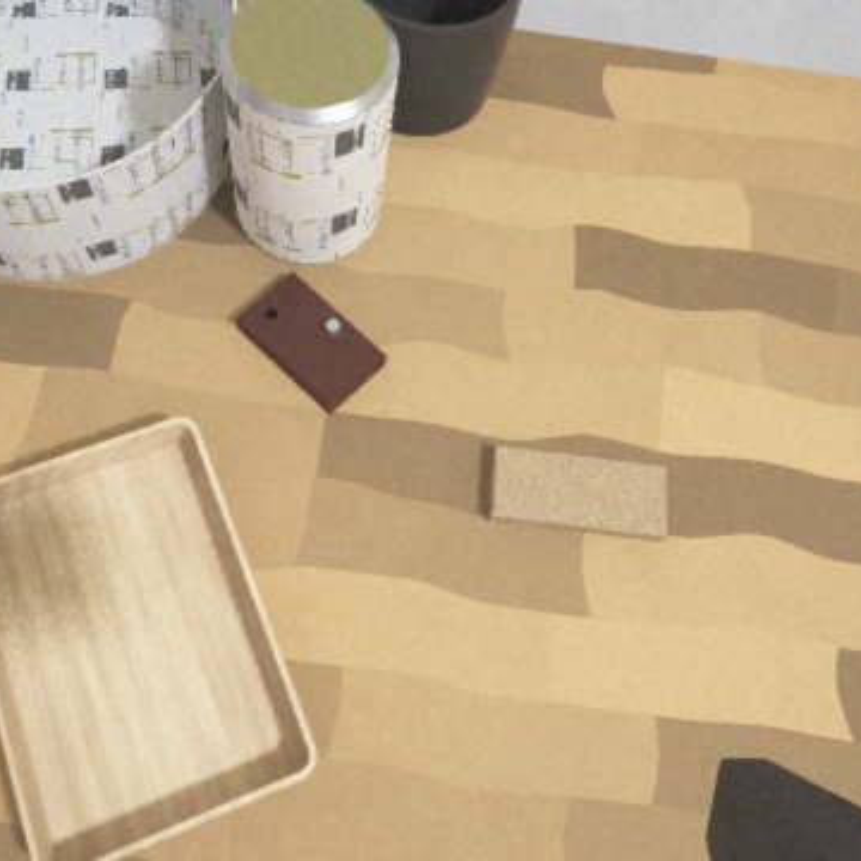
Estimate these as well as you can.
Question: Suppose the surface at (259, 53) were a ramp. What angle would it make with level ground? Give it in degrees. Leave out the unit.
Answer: 0

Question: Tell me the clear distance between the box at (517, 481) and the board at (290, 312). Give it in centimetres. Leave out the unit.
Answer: 6.7

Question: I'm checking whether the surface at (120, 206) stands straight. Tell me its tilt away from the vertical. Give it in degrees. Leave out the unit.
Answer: 5

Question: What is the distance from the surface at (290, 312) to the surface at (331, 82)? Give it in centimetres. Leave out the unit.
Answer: 11.2

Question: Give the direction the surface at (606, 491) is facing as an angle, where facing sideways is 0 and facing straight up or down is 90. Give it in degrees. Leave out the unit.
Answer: 90

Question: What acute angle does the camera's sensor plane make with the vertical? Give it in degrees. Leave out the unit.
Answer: 67

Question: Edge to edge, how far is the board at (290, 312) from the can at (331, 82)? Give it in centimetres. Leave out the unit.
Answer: 0.9

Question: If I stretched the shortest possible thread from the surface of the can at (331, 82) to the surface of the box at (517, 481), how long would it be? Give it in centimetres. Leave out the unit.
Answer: 12.4

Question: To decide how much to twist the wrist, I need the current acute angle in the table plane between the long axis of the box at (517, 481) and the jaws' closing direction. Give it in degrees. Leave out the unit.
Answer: 6

